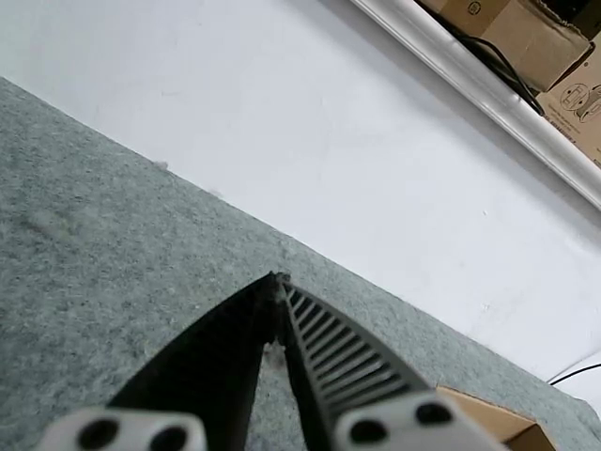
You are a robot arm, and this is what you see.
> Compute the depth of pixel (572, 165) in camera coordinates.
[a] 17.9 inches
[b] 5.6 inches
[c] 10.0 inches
a
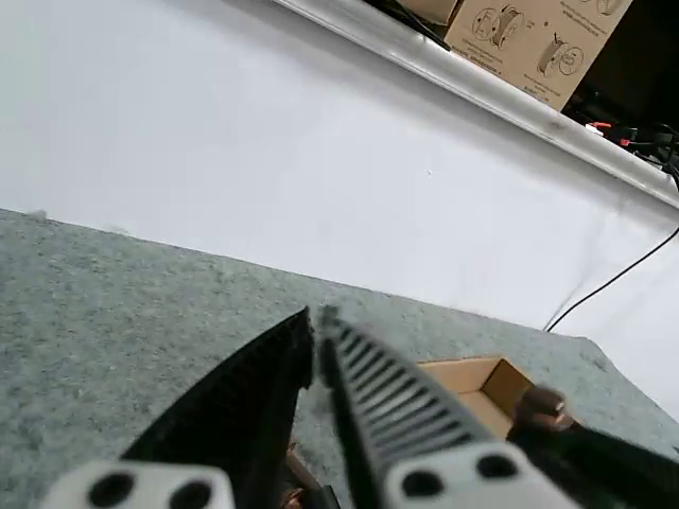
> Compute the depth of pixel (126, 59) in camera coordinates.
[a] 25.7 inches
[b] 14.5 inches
b
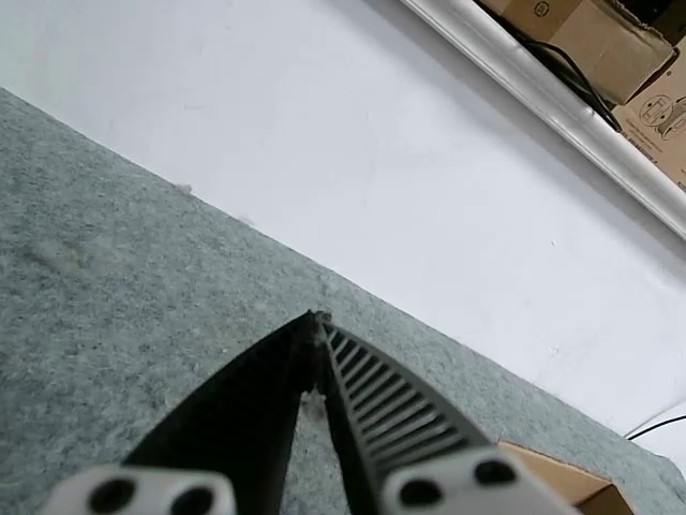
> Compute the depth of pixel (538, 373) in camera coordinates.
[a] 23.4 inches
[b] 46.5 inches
a
